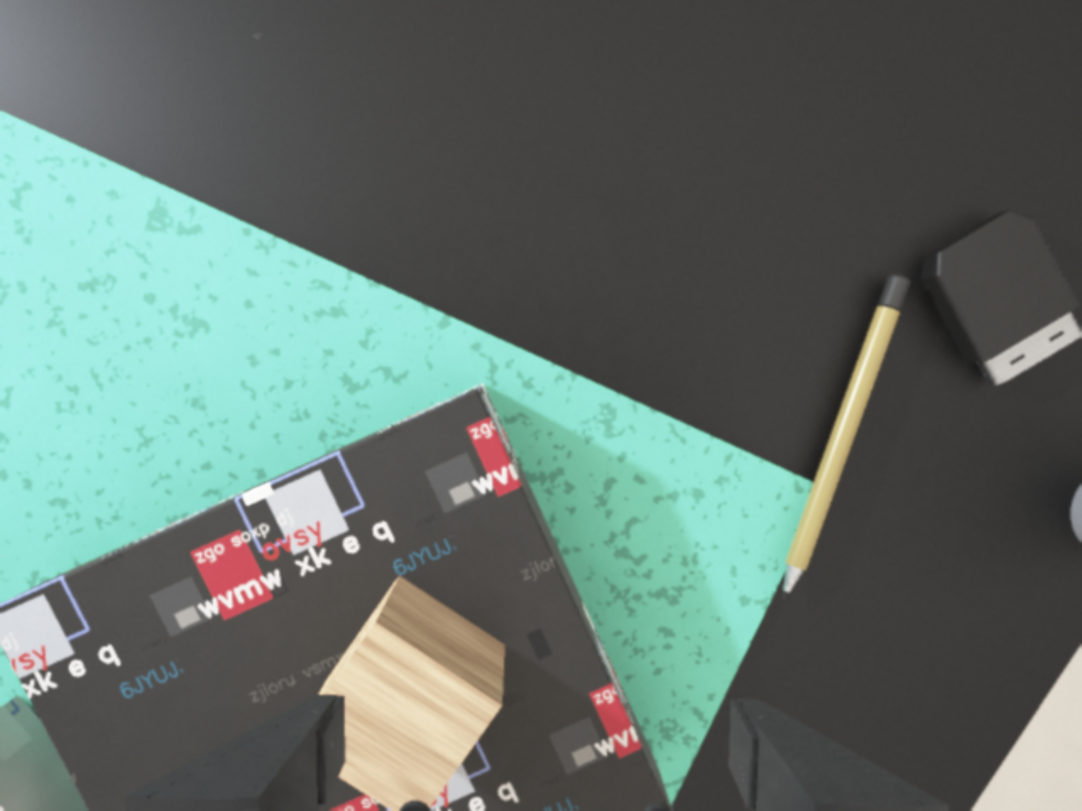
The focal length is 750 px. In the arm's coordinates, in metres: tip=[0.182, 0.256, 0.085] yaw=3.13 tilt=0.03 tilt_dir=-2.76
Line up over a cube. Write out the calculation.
Cube: at (415, 696)
Where the gripper would land: (531, 615)
Offset right in the image ≈ -0.029 m
Offset up in the image ≈ -0.006 m
Image right, in the arm's axes = (cos(yaw), sin(yaw)) = (cos(3.13), sin(3.13)) = (-1.000, 0.012)
Image up, in the arm's axes = (-sin(yaw), cos(yaw)) = (-0.012, -1.000)
Move = offset right × image right + offset up × image up = -0.029 × (-1.000, 0.012) + (-0.006) × (-0.012, -1.000) = (0.029, 0.006) m
Goal = tip + move = (0.182, 0.256) + (0.029, 0.006) = (0.211, 0.262) m
Length of the move = √(0.029² + 0.006²) = 0.030 m
Already lined up (within 0.02 m)? 0.030 ≥ 0.02, so no
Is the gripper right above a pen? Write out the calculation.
Pen: at (844, 428)
Where the gripper would land: (531, 615)
Offset right in the image ≈ 0.104 m
Offset up in the image ≈ 0.053 m
Image right, in the arm's axes = (cos(yaw), sin(yaw)) = (cos(3.13), sin(3.13)) = (-1.000, 0.012)
Image up, in the arm's axes = (-sin(yaw), cos(yaw)) = (-0.012, -1.000)
Move = offset right × image right + offset up × image up = 0.104 × (-1.000, 0.012) + 0.053 × (-0.012, -1.000) = (-0.105, -0.052) m
Goal = tip + move = (0.182, 0.256) + (-0.105, -0.052) = (0.077, 0.204) m
Length of the move = √((-0.105)² + (-0.052)²) = 0.117 m
Lined up (within 0.02 m)? 0.117 ≥ 0.02, so no
